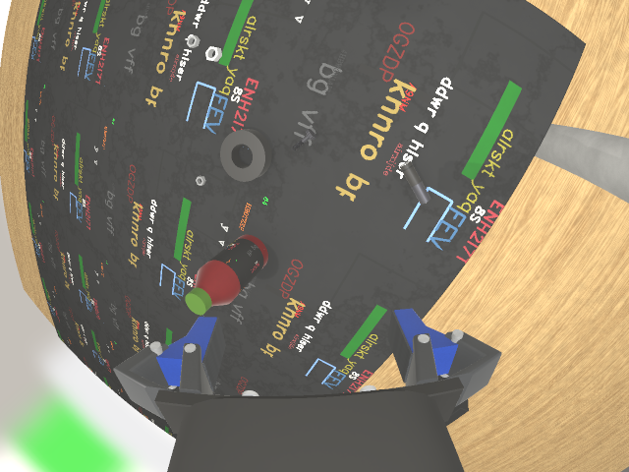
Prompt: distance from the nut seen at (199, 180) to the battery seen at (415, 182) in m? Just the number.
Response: 0.302

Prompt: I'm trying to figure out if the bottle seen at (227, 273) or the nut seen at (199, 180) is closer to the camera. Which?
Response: bottle

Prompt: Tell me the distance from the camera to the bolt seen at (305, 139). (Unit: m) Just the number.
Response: 0.348

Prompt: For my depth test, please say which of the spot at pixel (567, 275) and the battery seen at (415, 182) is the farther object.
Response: spot at pixel (567, 275)

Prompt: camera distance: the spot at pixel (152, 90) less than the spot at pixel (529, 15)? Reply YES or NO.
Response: NO.

